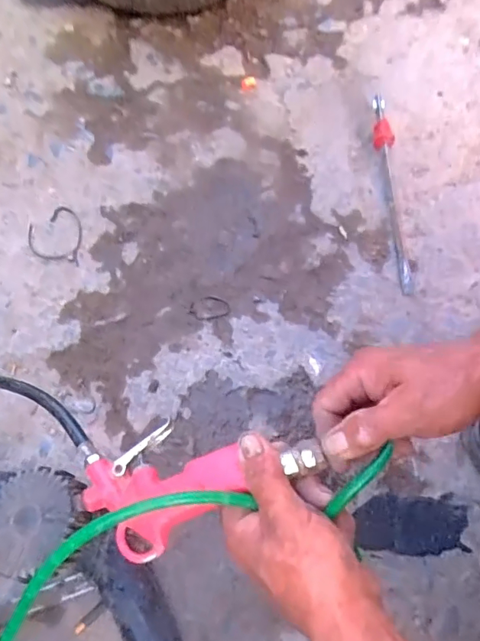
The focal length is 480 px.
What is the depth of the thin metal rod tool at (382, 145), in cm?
58.9
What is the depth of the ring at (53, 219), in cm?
56.6
